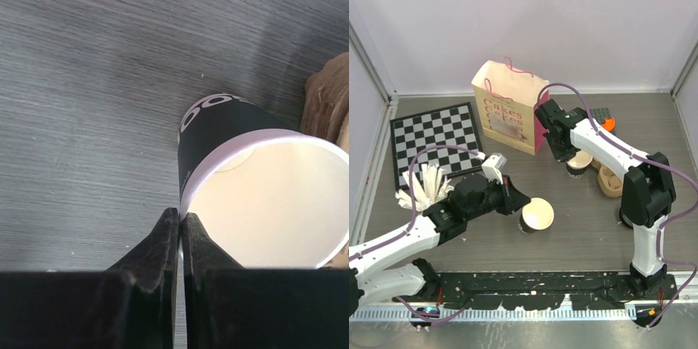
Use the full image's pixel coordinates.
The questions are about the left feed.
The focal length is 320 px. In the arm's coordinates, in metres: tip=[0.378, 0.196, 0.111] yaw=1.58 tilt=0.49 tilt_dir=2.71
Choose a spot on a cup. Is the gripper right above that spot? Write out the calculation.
Cup: pixel (278, 192)
Where the gripper would land: (153, 149)
Error right in the picture ≈ 0.059 m
Error up in the picture ≈ -0.002 m
Picture right, in the arm's axes = (cos(yaw), sin(yaw)) = (cos(1.58), sin(1.58)) = (-0.009, 1.000)
Picture up, in the arm's axes = (-sin(yaw), cos(yaw)) = (-1.000, -0.009)
Move = error right × picture right + error up × picture up = 0.059 × (-0.009, 1.000) + (-0.002) × (-1.000, -0.009) = (0.001, 0.059) m
Goal = tip + move = (0.378, 0.196) + (0.001, 0.059) = (0.379, 0.255) m
Length of the move = √(0.001² + 0.059²) = 0.059 m
Lined up (within 0.02 m)? 0.059 ≥ 0.02, so no
